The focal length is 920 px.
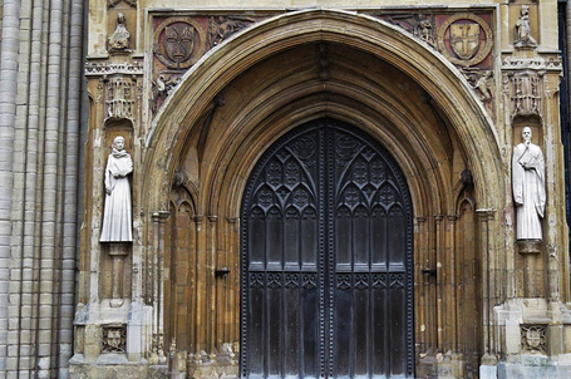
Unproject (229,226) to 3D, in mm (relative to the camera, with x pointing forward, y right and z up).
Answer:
(16330, -1000, -656)

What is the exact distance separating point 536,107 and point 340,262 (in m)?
4.45

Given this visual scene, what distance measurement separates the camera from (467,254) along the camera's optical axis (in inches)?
605

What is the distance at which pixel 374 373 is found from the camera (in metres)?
16.0

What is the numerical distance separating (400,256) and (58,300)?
234 inches

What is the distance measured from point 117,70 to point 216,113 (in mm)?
1979

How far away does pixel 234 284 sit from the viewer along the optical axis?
1625 centimetres

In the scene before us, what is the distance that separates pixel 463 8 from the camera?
14.7m

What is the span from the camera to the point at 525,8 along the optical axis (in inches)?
574

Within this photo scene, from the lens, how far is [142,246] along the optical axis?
14.6 metres

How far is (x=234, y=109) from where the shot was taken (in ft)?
52.7

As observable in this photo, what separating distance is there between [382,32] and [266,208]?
388 cm

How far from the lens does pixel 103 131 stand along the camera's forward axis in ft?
48.8

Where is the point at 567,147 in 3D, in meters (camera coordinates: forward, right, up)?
(15.14, 4.72, 0.70)

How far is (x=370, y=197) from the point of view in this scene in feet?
53.9

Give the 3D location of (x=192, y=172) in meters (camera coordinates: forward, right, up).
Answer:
(16.01, -1.61, 0.30)

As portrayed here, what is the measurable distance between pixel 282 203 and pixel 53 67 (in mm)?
4610

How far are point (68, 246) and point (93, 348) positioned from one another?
1.97 m
